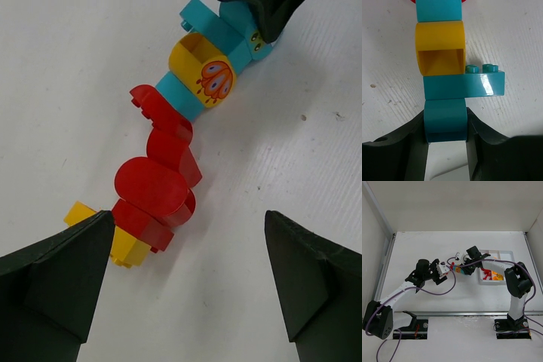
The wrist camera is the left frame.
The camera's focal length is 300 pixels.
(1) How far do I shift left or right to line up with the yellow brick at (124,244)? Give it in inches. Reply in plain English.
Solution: For the fingers to line up with the yellow brick at (124,244), the hand should shift 1.9 in to the left.
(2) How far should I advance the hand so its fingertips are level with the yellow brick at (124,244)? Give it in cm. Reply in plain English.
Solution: In the gripper's forward direction, the gap from the tips to the yellow brick at (124,244) measures 2.0 cm.
